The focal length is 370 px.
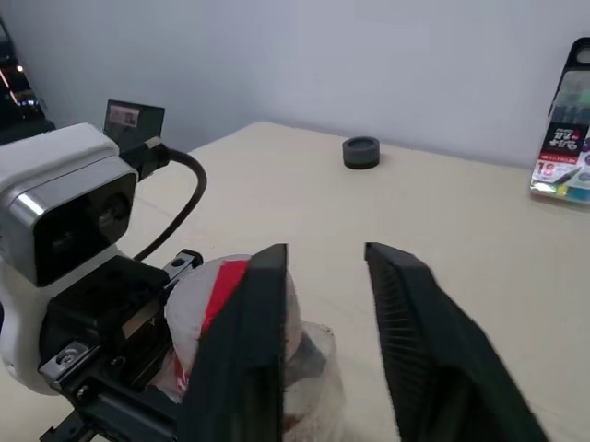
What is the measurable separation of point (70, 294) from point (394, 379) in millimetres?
125

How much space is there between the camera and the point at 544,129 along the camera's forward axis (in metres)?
0.504

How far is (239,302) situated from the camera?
7.0cm

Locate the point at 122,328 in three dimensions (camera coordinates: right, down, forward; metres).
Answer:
(-0.063, 0.040, 0.135)

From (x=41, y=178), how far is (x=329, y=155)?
22.82 inches

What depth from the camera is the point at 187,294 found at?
10.8 cm

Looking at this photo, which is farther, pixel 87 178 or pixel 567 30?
pixel 567 30

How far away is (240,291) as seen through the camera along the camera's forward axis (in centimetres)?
7.3

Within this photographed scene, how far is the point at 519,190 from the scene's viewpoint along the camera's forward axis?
49.8cm

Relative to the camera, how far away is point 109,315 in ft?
0.442

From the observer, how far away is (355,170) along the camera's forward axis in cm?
60.0

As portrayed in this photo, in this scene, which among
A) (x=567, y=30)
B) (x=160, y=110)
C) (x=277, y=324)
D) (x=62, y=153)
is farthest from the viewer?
(x=160, y=110)

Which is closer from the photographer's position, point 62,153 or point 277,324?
point 277,324

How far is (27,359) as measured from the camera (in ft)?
0.452

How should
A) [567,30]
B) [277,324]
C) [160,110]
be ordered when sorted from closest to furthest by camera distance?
[277,324]
[567,30]
[160,110]

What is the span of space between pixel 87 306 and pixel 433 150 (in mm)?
603

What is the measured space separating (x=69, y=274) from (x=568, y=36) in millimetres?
579

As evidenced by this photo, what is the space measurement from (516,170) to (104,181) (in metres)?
0.580

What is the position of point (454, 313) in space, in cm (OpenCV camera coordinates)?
(3.1, 1.7, 6.8)

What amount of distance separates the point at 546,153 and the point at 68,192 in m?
0.526

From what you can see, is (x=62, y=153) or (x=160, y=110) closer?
(x=62, y=153)

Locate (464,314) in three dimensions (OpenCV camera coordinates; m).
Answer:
(0.033, 0.018, 0.069)

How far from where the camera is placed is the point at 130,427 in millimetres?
116
